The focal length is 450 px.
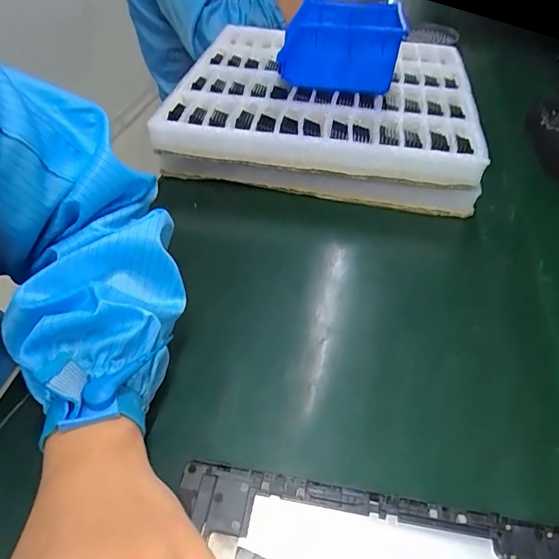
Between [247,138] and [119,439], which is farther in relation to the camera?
[247,138]

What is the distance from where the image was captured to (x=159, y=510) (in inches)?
8.29

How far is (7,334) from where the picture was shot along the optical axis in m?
0.275

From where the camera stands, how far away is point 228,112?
1.541 feet

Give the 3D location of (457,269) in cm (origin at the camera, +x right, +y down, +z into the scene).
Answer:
(19.8, -1.1, 49.7)

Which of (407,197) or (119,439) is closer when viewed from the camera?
(119,439)

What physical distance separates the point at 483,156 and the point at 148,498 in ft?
1.239

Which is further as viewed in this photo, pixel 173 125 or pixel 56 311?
pixel 173 125

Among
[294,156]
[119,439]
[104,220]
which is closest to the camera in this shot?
[119,439]

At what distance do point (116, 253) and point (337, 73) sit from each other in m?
0.453

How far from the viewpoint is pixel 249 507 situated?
248 millimetres

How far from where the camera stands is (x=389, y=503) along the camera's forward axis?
25.3 centimetres

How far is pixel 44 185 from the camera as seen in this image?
266 millimetres

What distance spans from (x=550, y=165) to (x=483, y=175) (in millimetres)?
153

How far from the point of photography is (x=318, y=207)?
0.476 metres

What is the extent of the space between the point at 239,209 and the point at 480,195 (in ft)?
0.801

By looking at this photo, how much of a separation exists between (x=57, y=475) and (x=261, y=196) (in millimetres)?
329

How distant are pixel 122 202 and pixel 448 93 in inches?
15.30

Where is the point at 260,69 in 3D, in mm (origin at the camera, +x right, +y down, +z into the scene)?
(-23, -251, 533)

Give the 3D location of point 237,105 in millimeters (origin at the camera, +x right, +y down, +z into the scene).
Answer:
(-45, -184, 476)

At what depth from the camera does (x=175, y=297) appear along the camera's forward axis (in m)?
0.305

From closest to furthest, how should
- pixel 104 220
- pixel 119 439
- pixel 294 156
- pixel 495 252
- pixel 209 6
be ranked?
pixel 119 439
pixel 104 220
pixel 294 156
pixel 495 252
pixel 209 6

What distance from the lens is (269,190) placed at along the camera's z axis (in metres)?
0.472
